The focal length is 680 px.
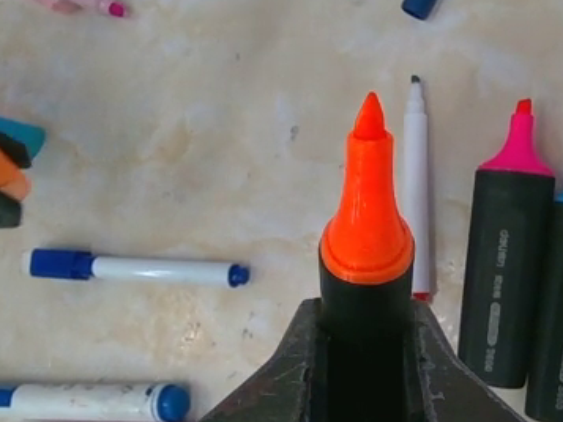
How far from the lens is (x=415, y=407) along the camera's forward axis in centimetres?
8.8

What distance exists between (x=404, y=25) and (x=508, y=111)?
55 millimetres

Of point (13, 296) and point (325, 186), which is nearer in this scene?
point (325, 186)

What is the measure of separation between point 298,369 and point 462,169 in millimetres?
164

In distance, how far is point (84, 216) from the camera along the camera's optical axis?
0.33 m

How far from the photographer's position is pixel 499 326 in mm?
221

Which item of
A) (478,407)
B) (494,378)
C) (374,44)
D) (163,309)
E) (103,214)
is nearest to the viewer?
(478,407)

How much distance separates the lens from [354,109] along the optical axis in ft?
0.89

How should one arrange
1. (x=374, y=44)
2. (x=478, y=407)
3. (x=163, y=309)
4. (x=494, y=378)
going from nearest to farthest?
(x=478, y=407), (x=494, y=378), (x=374, y=44), (x=163, y=309)

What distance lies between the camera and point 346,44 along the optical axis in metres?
0.28

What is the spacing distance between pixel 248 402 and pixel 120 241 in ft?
0.77

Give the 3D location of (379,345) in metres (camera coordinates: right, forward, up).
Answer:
(0.017, 0.113, -0.023)

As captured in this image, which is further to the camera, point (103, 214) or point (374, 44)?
point (103, 214)

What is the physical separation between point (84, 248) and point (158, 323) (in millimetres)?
53

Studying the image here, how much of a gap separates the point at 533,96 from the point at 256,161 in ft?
0.38

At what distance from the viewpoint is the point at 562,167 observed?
0.753 ft

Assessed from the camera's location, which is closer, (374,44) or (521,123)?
(521,123)

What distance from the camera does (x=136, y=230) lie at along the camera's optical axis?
0.31 metres

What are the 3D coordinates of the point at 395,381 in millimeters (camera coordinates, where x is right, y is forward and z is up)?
(16, 95, -24)

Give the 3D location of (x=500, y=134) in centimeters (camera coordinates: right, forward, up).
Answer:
(8.0, 24.1, 2.8)

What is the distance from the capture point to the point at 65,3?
33.7 centimetres

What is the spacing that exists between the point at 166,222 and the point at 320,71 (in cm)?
9.3

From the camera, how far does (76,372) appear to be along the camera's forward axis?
1.040 ft
